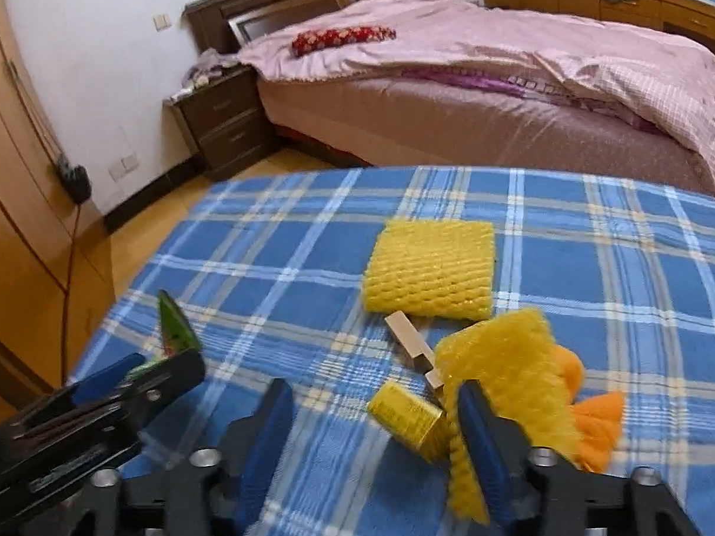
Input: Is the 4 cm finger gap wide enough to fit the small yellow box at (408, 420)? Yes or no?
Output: yes
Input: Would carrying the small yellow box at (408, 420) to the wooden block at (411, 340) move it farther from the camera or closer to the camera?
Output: farther
